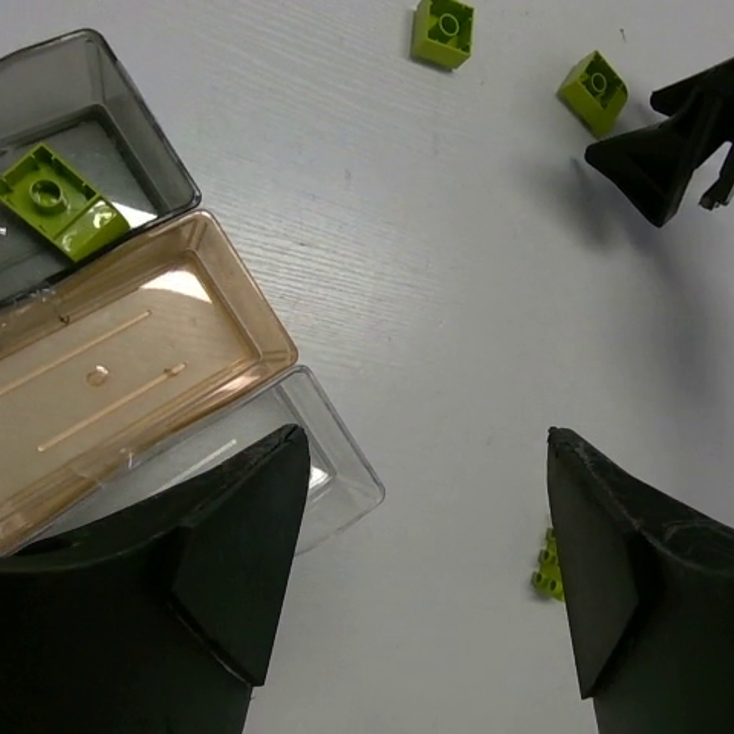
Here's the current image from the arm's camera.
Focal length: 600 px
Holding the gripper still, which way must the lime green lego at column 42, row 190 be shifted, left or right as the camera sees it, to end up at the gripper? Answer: Right
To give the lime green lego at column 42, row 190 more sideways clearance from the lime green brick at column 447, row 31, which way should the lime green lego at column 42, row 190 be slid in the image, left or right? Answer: Left
